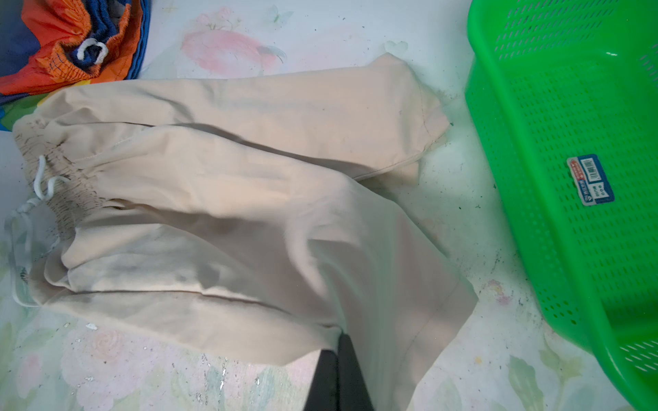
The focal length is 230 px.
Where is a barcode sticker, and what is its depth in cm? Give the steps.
Pixel: (595, 190)
Edges: (581, 156), (599, 203)
Size in the image = √((599 - 581)² + (203 - 156)²) = 50 px
True size ≈ 5.5 cm
Distance from the camera = focal length · true size / size in the image = 230 · 5.5 / 50 = 25.3 cm
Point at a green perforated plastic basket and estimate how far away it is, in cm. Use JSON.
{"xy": [563, 87], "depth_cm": 29.5}
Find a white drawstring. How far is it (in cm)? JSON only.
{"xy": [90, 41], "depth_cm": 33.2}
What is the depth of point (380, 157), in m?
0.26
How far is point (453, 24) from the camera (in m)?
0.34
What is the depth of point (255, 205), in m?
0.26
